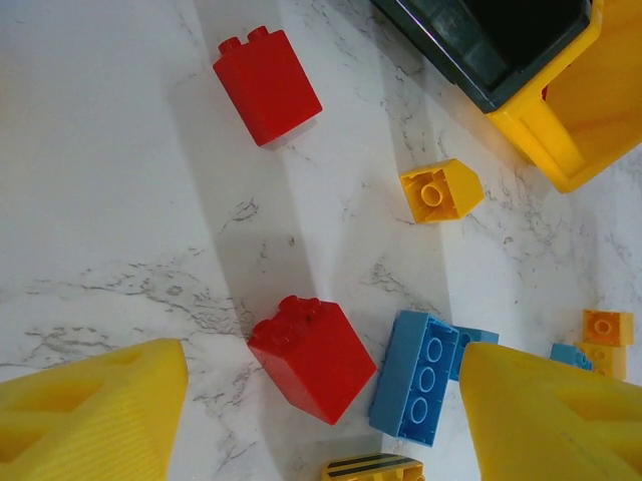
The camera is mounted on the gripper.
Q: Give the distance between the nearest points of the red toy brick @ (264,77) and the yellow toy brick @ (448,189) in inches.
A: approximately 2.8in
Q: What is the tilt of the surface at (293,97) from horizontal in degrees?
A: approximately 1 deg
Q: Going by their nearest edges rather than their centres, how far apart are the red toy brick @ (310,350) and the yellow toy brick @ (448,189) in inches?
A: approximately 3.7in
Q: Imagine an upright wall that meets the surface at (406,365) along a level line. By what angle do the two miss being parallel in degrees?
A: approximately 0 deg
